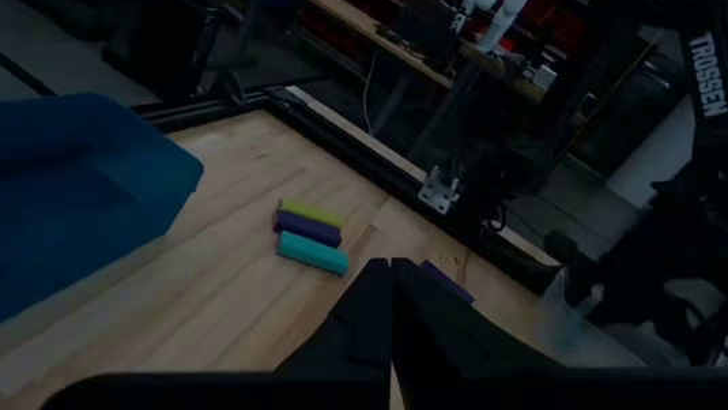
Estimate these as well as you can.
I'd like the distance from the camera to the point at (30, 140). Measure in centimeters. 32.8 cm
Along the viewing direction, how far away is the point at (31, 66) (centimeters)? 199.8 cm
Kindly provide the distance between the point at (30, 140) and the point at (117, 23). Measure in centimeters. 245.2 cm
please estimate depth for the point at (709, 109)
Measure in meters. 0.475 m
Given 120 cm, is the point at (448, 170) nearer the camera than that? Yep
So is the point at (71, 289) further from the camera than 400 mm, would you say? Nope
